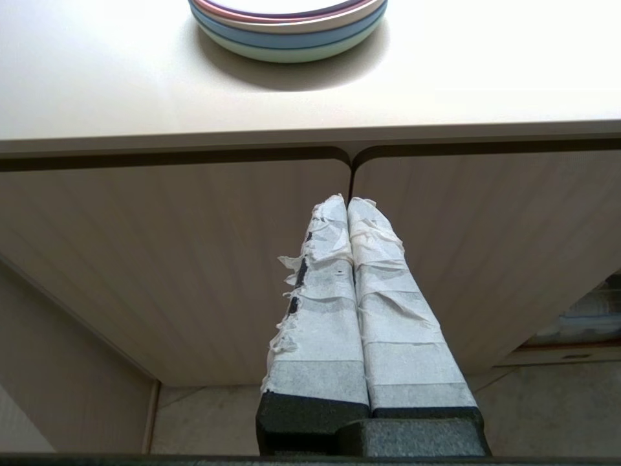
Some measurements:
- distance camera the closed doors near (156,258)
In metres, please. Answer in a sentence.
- Measured from the camera, the closed doors near (156,258) is 0.508 metres away.
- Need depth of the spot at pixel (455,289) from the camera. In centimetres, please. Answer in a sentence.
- Along the camera's viewing axis, the spot at pixel (455,289) is 63.3 centimetres out.
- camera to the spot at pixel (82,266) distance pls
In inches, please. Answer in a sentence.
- The z-distance from the camera to the spot at pixel (82,266) is 20.5 inches.
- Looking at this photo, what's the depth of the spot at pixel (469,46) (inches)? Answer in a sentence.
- The distance from the camera to the spot at pixel (469,46) is 16.4 inches.
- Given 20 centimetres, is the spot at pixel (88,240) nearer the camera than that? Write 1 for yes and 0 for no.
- 0
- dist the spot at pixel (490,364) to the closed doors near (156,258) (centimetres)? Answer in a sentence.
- Going straight from the spot at pixel (490,364) to the closed doors near (156,258) covers 86.4 centimetres.
